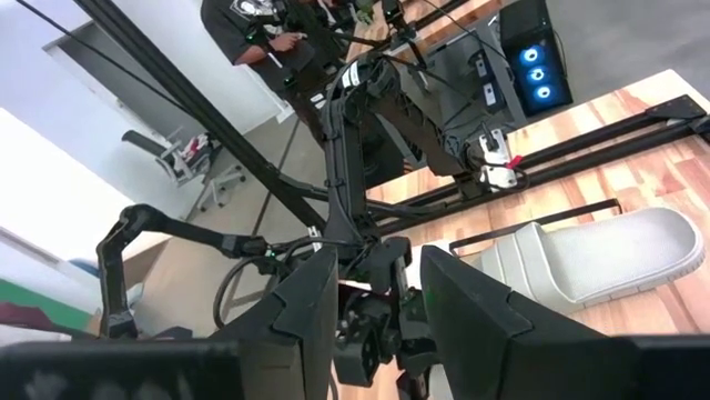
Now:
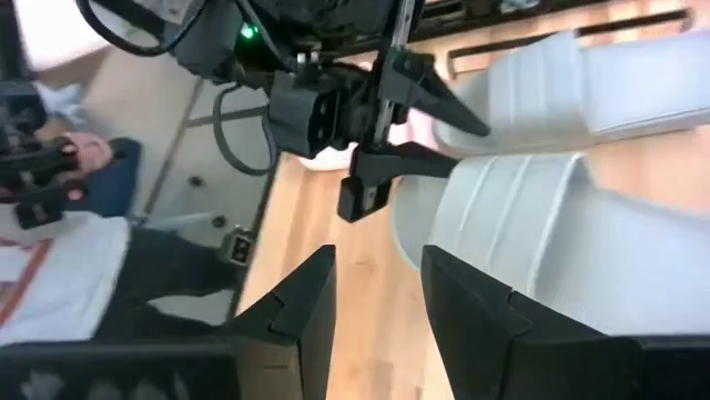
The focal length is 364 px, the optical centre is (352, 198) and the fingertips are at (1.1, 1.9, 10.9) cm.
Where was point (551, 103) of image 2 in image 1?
[534, 285]
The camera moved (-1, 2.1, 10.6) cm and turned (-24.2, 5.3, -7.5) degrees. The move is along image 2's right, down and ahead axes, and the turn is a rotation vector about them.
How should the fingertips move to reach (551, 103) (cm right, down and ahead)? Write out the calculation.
In image 1: (534, 285)
Lens distortion: small
Corrected for the turn = (534, 285) rotated by (24.2, -5.3, 7.5) degrees = (488, 149)
Parallax in x = 488 − 551 = -63 px
Pixels from centre = 488 − 352 = 136 px
Depth = (focal length × move right − pixels from centre × move ahead) ÷ parallax = (364 × (-1) − 136 × 10.6) ÷ (-63) = (-364 − 1441.6) ÷ (-63) = -1805.6 ÷ (-63) = 28.7 cm
Right of the camera ≈ 15.9 cm
Down from the camera ≈ -7.5 cm
Offset = (right, down, depth) − fingertips = (15.9, -7.5, 28.7) − (1.1, 1.9, 10.9) = (14.8, -9.4, 17.8) cm
If I closed now, would that point be between the fingertips? no
